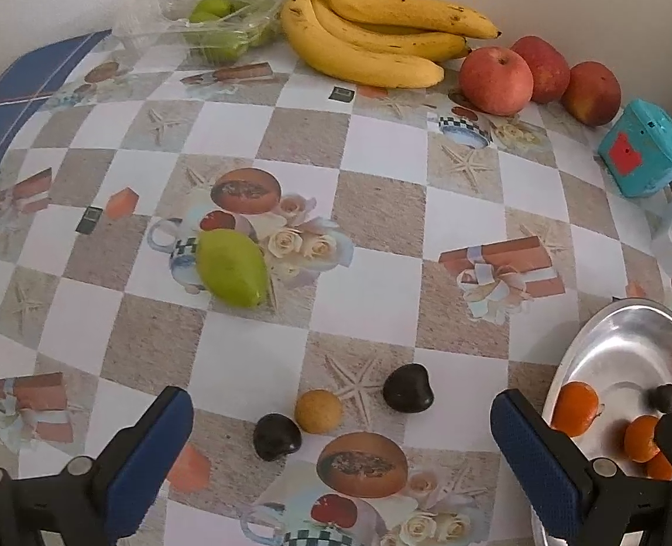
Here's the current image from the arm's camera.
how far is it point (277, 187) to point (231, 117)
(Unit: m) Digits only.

0.089

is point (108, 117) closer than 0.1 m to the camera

no

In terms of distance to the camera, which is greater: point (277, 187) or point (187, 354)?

point (277, 187)

